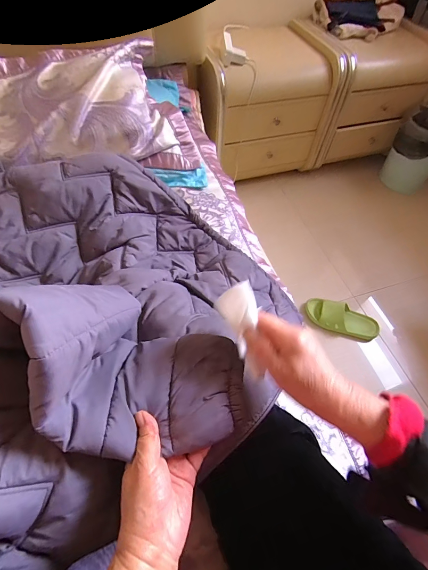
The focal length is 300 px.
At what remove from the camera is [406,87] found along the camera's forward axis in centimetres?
119.6

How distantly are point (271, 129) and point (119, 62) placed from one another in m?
0.600

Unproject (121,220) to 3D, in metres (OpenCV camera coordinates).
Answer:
(-0.170, -0.118, 0.552)

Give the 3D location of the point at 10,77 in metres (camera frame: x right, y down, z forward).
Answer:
(-0.487, -0.498, 0.719)

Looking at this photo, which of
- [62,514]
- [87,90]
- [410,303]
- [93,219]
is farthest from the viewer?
[410,303]

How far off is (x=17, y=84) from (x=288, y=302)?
807 mm

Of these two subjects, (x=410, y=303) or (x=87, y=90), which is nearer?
(x=87, y=90)

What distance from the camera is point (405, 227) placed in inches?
62.09

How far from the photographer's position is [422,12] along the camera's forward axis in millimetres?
1238

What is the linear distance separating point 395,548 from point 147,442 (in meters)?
0.286

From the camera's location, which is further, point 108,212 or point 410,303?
point 410,303

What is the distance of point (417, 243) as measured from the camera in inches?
62.95

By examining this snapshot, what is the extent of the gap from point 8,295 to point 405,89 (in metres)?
1.543

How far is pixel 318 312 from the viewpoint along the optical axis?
0.992m

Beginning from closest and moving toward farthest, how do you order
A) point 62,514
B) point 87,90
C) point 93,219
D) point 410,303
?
point 62,514 → point 93,219 → point 87,90 → point 410,303

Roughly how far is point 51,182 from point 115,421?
0.433 m

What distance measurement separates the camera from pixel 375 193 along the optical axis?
1548 mm

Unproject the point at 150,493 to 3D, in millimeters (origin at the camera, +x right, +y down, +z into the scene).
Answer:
(-54, 179, 257)

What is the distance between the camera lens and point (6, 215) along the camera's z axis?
52.1 cm

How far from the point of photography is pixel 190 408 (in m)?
0.308

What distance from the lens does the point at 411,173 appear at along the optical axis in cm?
130.0

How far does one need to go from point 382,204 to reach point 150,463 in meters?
1.712

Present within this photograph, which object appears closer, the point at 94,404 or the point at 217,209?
the point at 94,404
